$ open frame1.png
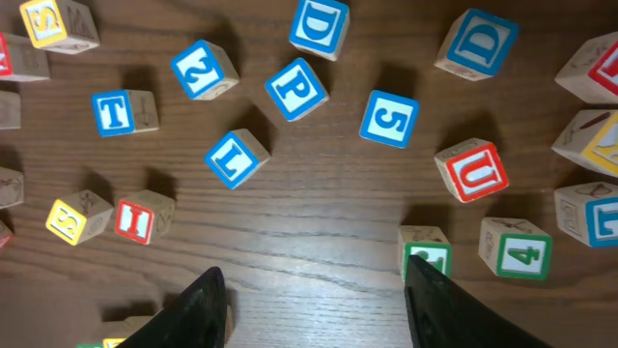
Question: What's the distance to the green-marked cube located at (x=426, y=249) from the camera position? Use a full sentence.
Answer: The camera sees the green-marked cube located at (x=426, y=249) at a depth of 20.6 centimetres.

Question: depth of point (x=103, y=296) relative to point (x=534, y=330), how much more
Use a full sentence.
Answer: The additional distance from the camera to point (x=103, y=296), beyond point (x=534, y=330), is 6.0 centimetres.

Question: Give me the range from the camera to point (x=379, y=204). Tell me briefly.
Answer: Measured from the camera, point (x=379, y=204) is 23.7 centimetres away.

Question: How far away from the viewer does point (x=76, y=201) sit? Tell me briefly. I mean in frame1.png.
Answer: The camera is separated from point (x=76, y=201) by 25.5 centimetres.

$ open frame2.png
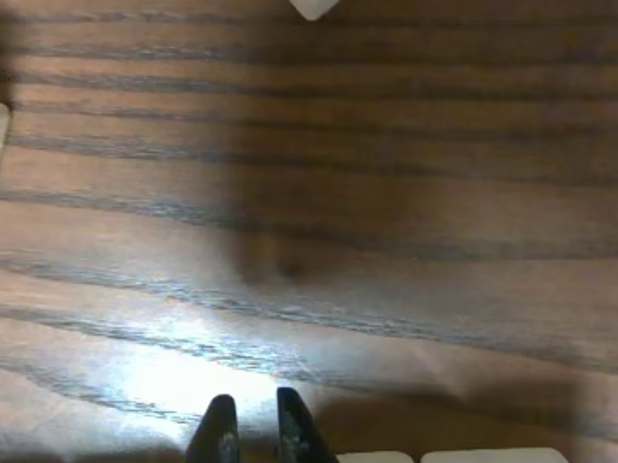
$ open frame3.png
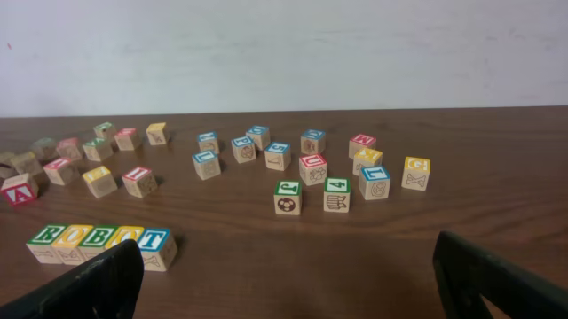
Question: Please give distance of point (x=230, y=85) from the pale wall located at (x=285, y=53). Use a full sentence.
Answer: The pale wall located at (x=285, y=53) lies at a distance from point (x=230, y=85) of about 13.6 centimetres.

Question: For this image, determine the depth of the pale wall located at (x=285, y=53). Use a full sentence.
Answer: The camera's distance to the pale wall located at (x=285, y=53) comes out to 57.0 centimetres.

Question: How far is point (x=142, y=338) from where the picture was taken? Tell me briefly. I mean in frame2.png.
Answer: Point (x=142, y=338) lies at roughly 12.3 centimetres from the camera.

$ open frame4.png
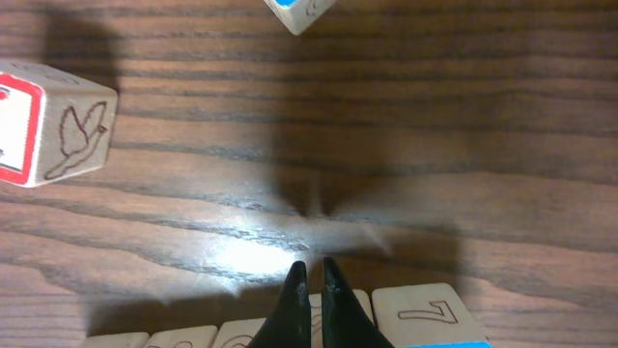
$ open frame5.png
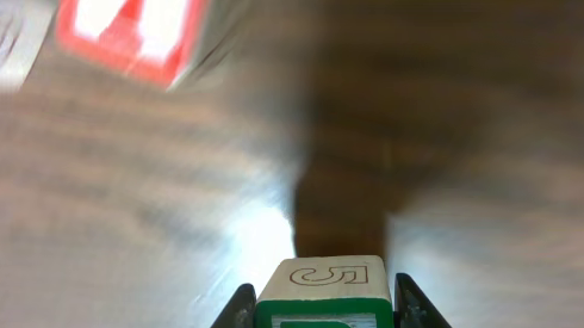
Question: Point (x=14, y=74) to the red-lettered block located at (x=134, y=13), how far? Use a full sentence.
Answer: The direct distance between point (x=14, y=74) and the red-lettered block located at (x=134, y=13) works out to 6.3 centimetres.

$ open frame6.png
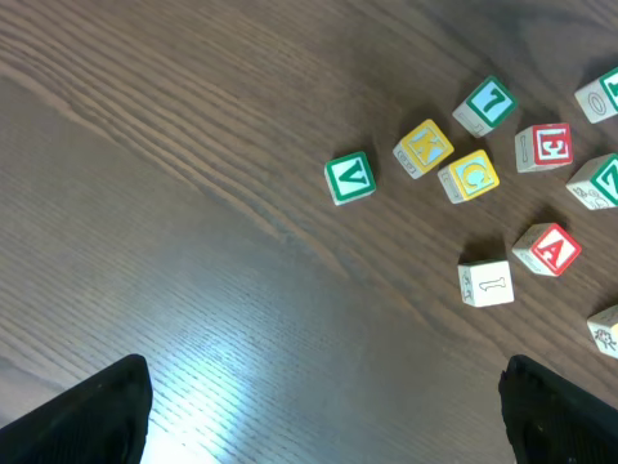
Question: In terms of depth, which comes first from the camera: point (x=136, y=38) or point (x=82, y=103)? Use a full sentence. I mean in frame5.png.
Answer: Measured from the camera, the closer of point (x=136, y=38) and point (x=82, y=103) is point (x=136, y=38).

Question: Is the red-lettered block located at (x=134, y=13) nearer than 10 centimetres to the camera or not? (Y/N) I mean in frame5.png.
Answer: Y

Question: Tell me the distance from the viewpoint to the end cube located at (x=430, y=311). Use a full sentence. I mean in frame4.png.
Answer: The range from the camera to the end cube located at (x=430, y=311) is 10.3 centimetres.

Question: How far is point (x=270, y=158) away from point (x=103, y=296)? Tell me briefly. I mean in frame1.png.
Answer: Between point (x=270, y=158) and point (x=103, y=296), the distance is 21.8 centimetres.

